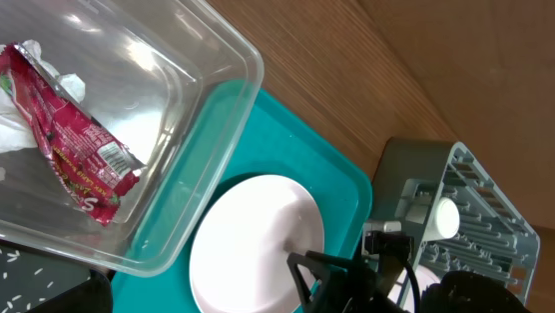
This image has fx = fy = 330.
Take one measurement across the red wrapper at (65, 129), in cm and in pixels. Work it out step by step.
Actual size ~ 12.9 cm
Opposite edges: (4, 50), (119, 198)
Apparent size = sqrt((119 - 4)**2 + (198 - 50)**2) = 187 px
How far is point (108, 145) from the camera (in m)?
0.265
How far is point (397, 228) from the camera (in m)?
0.332
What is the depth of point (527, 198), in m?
0.771
